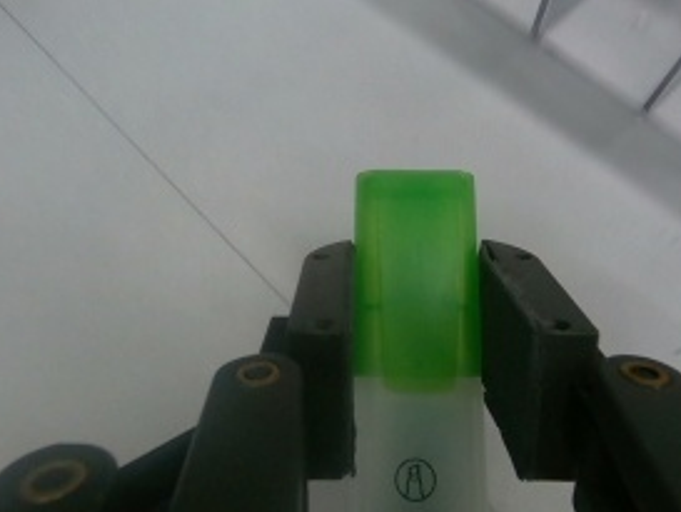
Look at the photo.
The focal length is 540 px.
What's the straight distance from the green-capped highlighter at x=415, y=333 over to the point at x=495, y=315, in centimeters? Somewhere around 1.3 centimeters.
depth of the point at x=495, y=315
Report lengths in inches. Around 3.4 inches.
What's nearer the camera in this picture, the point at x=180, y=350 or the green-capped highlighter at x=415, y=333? the green-capped highlighter at x=415, y=333
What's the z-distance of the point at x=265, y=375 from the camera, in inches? About 2.9 inches from the camera.
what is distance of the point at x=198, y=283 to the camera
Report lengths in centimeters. Maybe 15.2 centimeters.
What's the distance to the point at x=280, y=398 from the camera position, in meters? The depth is 0.066 meters.
